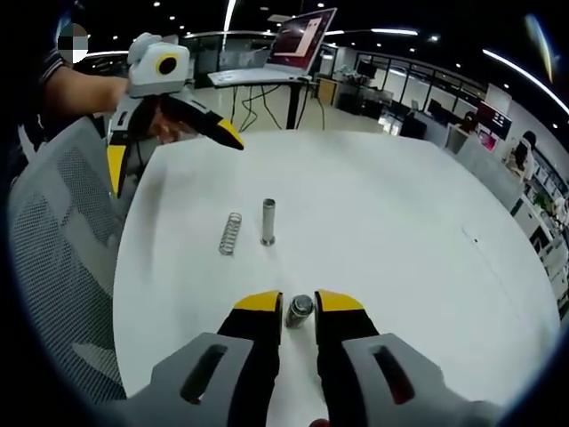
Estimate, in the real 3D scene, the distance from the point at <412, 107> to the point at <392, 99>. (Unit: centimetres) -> 64.1 cm
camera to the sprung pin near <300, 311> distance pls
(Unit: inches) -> 4.3 in
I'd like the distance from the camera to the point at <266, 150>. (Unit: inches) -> 15.1 in
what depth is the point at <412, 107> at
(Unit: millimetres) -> 3485 mm
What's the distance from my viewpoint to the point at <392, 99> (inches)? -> 152.0 in
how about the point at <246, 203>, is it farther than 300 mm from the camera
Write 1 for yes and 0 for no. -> 0
